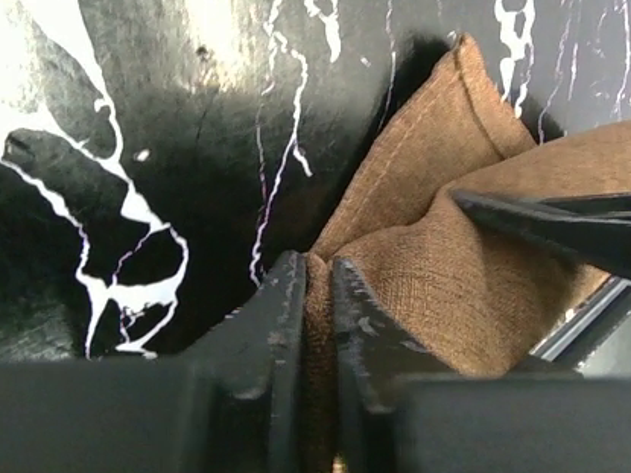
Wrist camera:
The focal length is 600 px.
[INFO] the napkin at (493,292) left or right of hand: right
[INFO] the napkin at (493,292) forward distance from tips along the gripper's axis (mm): 8
